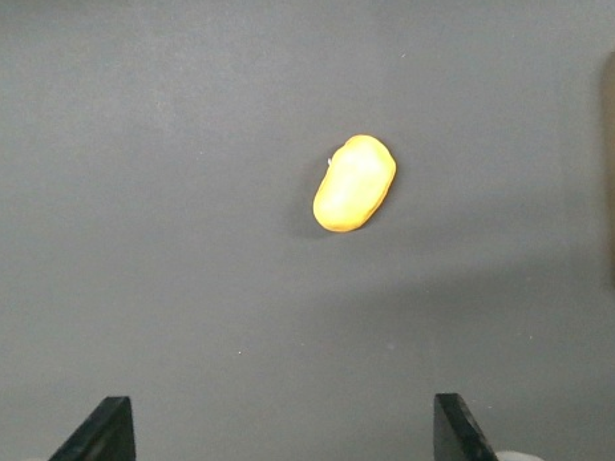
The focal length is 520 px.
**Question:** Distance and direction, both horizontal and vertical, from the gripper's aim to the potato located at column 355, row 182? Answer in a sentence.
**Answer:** Move 4.4 centimeters to the right and 8.2 centimeters up to align with the potato located at column 355, row 182.

